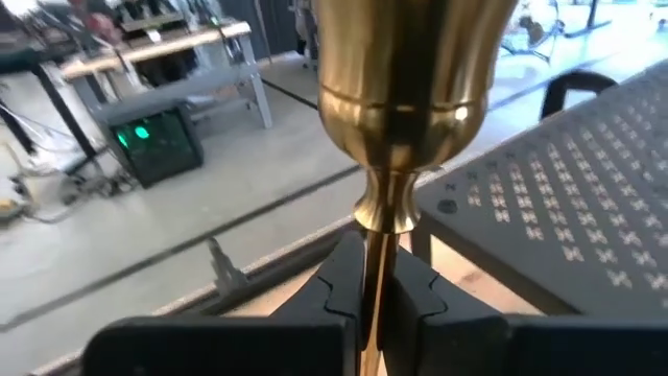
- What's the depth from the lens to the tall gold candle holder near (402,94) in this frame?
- ~0.06 metres.
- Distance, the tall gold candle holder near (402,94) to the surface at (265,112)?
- ~3.05 metres.
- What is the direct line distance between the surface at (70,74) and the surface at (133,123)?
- ~0.52 metres.
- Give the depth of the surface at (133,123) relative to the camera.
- ~2.30 metres.
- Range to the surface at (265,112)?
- ~2.97 metres.
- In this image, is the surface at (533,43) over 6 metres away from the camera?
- No.
